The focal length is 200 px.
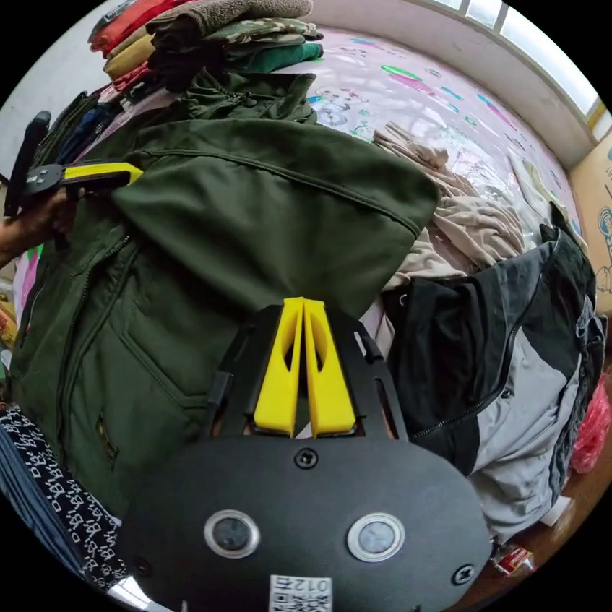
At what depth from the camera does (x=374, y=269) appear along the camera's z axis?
0.188 m

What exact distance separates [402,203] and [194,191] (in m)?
0.242

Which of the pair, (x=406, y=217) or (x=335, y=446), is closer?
(x=335, y=446)

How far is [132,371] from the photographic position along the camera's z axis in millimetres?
171

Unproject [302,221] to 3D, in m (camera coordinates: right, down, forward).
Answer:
(-0.004, -0.088, 0.201)

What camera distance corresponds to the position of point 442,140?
309 millimetres

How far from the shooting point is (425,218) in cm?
19.6

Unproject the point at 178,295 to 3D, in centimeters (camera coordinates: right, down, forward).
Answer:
(-14.8, -1.1, 20.7)

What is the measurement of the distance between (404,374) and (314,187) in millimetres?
221

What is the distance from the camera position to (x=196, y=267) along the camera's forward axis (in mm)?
181

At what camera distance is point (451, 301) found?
199 millimetres

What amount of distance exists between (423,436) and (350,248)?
0.650 ft

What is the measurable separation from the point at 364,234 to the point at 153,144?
0.409 m

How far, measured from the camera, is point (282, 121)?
0.206 m

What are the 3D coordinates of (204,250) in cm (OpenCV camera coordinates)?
(-10.4, -5.6, 18.7)

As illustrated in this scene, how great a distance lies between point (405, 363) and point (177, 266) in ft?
0.924

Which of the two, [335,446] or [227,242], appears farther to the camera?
[227,242]

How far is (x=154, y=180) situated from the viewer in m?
0.202

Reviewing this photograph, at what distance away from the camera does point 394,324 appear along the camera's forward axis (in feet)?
0.709

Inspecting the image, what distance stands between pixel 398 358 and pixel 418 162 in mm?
333

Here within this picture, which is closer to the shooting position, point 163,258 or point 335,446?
point 335,446
